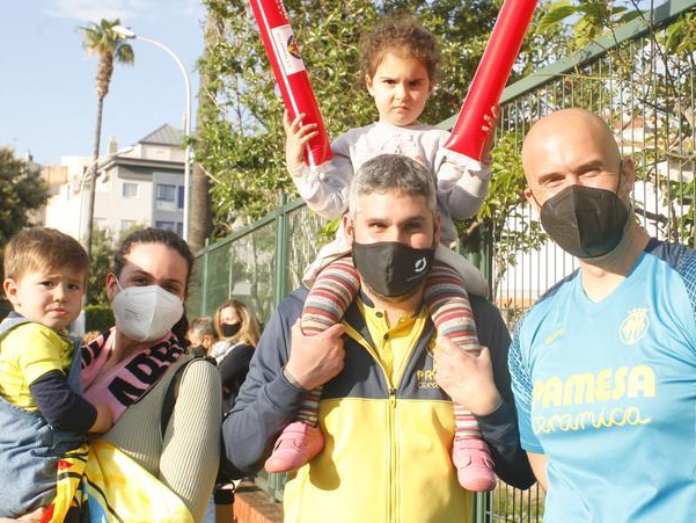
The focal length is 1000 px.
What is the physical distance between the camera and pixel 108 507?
9.22 ft

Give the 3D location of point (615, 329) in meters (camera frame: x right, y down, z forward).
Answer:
(0.60, 0.15, 2.25)

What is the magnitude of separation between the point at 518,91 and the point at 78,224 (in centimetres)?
6945

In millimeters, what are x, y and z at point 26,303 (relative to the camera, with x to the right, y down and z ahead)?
(-1002, 129, 3173)

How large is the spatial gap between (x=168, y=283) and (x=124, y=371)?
332 millimetres

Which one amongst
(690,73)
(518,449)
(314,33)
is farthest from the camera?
(314,33)

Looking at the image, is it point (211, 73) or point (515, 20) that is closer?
point (515, 20)

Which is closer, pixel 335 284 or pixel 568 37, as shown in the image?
pixel 335 284

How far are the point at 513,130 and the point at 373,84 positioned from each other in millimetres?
1065

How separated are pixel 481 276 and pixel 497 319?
0.14m

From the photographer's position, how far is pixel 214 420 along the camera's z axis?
2.96 metres

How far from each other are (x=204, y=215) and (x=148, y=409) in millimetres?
12567

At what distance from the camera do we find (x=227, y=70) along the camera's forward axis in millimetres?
11599

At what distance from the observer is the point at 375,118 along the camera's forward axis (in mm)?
9859

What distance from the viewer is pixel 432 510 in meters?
2.65

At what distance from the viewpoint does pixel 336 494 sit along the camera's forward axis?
268 centimetres

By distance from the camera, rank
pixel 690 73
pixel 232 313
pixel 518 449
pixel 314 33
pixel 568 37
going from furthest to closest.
pixel 314 33 → pixel 232 313 → pixel 568 37 → pixel 690 73 → pixel 518 449

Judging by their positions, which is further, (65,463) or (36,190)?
(36,190)

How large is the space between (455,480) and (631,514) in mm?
652

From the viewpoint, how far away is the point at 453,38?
37.5 ft

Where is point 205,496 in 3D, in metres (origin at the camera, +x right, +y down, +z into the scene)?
(-0.41, 0.67, 2.91)

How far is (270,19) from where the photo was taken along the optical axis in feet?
11.8

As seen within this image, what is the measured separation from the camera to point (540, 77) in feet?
13.9
